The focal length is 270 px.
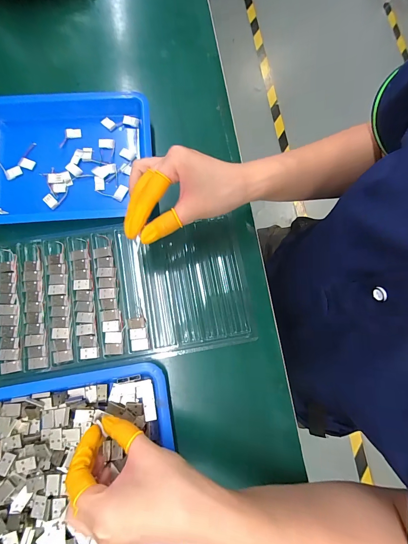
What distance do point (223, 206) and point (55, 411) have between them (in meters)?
0.269

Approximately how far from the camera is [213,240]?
34.8 cm

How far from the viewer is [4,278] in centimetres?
30.5

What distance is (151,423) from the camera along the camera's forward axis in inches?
10.91

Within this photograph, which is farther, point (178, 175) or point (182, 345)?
point (182, 345)

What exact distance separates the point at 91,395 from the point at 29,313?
11.6cm

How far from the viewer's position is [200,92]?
398 millimetres

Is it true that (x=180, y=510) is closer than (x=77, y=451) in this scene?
Yes

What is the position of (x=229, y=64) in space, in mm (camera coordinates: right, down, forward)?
(117, -1027, 1384)

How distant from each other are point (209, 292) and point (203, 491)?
19.1 cm

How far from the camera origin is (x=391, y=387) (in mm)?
196

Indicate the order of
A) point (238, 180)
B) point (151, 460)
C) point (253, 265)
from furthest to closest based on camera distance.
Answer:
point (253, 265) > point (238, 180) > point (151, 460)

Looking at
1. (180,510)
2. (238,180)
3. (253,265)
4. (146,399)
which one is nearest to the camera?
(180,510)

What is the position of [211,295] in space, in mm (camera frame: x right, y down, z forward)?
(8, 28, 333)

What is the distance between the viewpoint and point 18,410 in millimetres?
267

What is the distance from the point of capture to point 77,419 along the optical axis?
0.909ft

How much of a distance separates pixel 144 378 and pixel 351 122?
205.4 cm

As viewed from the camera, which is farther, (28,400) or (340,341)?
(28,400)

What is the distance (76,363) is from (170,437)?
0.415 ft

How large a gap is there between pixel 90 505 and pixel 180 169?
10.47 inches

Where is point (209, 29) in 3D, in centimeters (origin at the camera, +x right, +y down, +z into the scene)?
(0.6, -37.5, 43.1)

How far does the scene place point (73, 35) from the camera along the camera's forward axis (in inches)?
17.83

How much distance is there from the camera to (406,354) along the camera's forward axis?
0.185m
